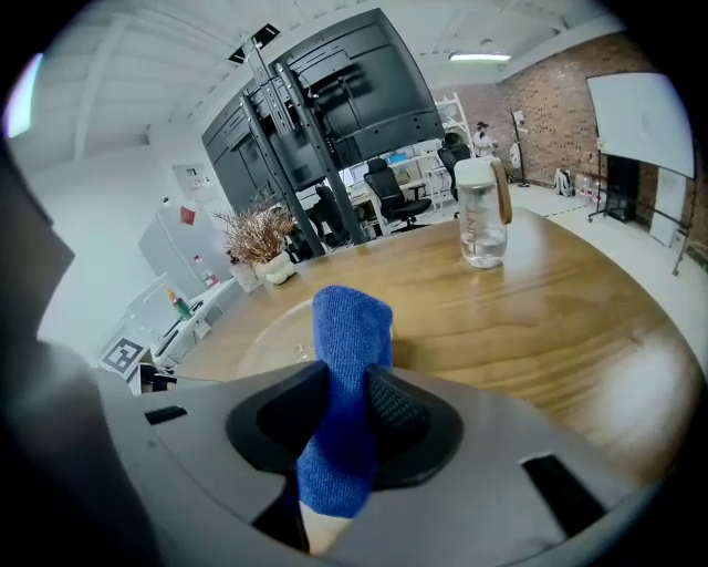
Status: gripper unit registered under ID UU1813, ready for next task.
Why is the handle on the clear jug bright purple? It's actually brown, not purple.
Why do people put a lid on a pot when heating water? A lid traps heat and steam, so the water boils faster.
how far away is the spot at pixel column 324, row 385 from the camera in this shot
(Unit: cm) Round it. 10
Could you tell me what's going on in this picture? A gripper holds a piece of blue fabric over a wooden table in a bright workspace with office chairs, a large screen on a stand and a brick wall.
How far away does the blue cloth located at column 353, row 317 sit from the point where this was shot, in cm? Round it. 11
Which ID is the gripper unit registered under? The gripper unit is registered under ID UU1813.
